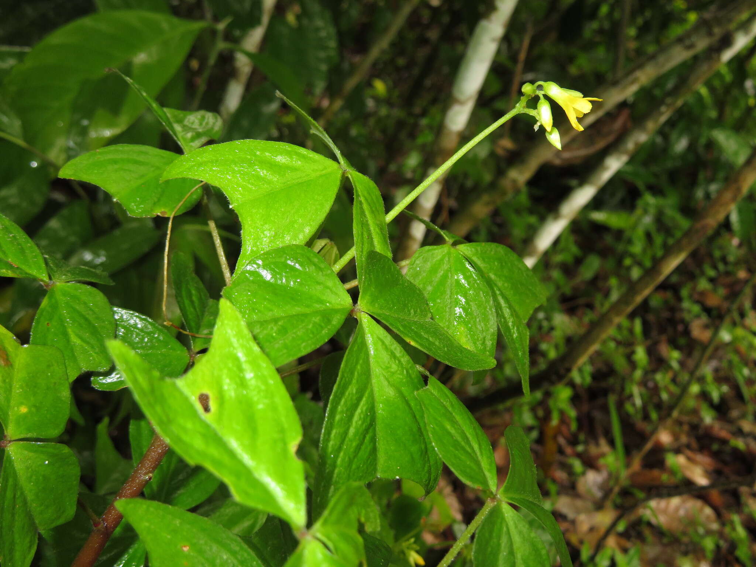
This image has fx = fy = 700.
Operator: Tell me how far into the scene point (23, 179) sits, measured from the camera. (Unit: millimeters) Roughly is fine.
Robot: 374
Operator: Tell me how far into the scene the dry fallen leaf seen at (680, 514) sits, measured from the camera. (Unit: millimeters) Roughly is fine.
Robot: 579
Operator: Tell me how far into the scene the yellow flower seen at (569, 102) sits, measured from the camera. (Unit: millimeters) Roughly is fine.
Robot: 162
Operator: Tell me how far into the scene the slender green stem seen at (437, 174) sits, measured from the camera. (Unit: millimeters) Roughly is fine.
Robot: 156
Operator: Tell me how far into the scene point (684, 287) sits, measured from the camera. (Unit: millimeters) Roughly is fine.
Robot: 750
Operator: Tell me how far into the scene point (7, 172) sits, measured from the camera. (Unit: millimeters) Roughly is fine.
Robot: 375
